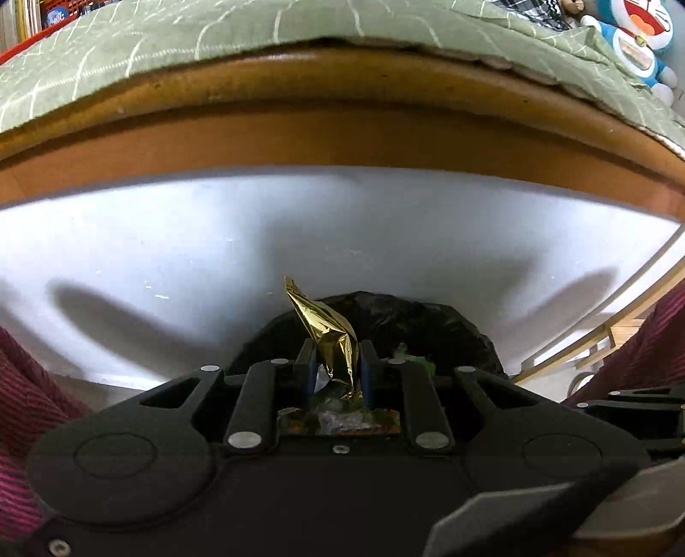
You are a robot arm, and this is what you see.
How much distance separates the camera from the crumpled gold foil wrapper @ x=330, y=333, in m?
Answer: Its depth is about 0.152 m.
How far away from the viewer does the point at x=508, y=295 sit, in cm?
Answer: Approximately 34.2 cm.
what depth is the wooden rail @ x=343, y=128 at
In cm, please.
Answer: About 13.7 cm from the camera.
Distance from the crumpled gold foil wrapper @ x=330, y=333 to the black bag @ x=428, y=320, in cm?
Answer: Close to 18.9 cm.
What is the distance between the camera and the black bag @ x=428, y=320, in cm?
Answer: Looks like 31.5 cm.
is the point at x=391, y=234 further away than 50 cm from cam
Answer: No
